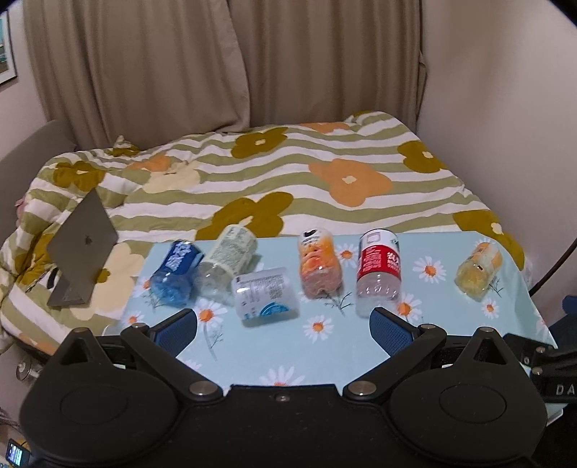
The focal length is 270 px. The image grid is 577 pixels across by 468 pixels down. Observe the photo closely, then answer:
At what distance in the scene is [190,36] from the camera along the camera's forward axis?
922 millimetres

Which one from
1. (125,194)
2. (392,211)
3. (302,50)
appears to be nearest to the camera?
(392,211)

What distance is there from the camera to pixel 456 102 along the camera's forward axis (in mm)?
877

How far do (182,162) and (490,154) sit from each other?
126.8 cm

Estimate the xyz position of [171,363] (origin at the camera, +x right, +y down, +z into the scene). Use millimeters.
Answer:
(-34, 34, 70)

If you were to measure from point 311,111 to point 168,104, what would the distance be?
77.8 centimetres

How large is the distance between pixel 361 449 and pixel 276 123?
5.017ft

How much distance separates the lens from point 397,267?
343 millimetres

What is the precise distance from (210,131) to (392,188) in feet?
3.241

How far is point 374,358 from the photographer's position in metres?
0.309

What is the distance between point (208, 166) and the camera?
3.396ft

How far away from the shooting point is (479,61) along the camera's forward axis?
63.7 centimetres

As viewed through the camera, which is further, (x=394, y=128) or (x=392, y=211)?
(x=394, y=128)

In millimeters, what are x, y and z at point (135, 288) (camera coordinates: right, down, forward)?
(-254, 66, 407)

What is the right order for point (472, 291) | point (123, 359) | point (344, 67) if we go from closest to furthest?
point (123, 359) → point (472, 291) → point (344, 67)

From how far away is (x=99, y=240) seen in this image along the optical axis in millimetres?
681

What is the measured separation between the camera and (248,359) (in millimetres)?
321

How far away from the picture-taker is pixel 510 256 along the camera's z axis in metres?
0.366

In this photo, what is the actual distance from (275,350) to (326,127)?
119.1 cm

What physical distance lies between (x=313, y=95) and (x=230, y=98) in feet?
1.446

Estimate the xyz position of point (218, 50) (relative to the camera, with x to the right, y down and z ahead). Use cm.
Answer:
(-30.4, -92.2, 96.6)
